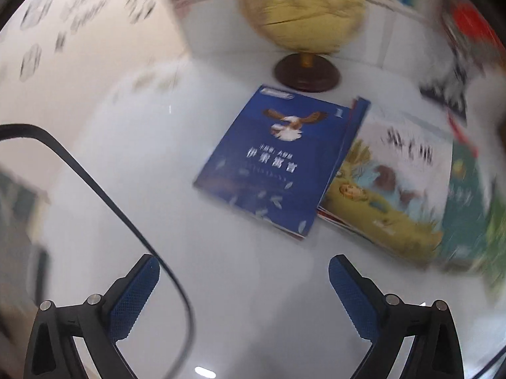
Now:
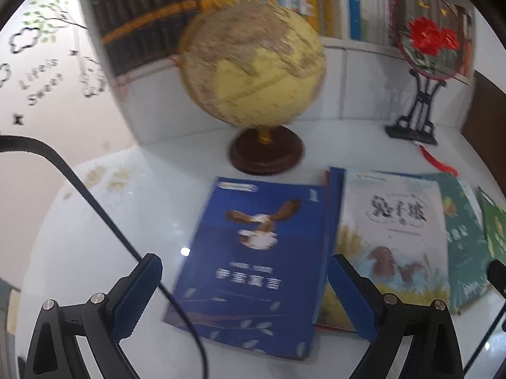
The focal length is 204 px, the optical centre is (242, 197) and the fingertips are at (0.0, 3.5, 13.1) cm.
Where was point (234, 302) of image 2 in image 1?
[256, 176]
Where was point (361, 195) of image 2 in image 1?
[379, 123]
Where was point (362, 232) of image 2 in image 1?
[373, 149]
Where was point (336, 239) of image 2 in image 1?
[350, 147]
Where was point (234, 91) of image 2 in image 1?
[283, 17]
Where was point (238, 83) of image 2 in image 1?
[287, 12]
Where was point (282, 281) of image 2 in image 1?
[298, 167]
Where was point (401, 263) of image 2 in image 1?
[401, 186]
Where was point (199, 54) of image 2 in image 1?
out of view
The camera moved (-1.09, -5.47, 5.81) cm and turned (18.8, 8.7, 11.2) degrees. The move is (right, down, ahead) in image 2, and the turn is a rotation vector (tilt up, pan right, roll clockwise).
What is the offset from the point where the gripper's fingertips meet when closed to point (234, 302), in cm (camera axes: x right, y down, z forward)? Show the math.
In image 1: (256, 176)
Lens distortion: too large to triangulate
Estimated depth ≈ 20.0 cm
Right of the camera ≈ -0.9 cm
Down from the camera ≈ 11.3 cm
Offset = (right, down, depth) - fingertips = (-0.9, 11.3, 20.0) - (0.0, 3.5, 13.1) = (-0.9, 7.8, 6.9) cm
Between the fingers? no
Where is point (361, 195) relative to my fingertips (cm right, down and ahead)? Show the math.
In image 1: (379, 123)
Lens distortion: too large to triangulate
Estimated depth ≈ 24.3 cm
Right of the camera ≈ 16.0 cm
Down from the camera ≈ -0.4 cm
Offset = (right, down, depth) - fingertips = (16.0, -0.4, 24.3) - (0.0, 3.5, 13.1) = (16.0, -3.9, 11.2) cm
Between the fingers? no
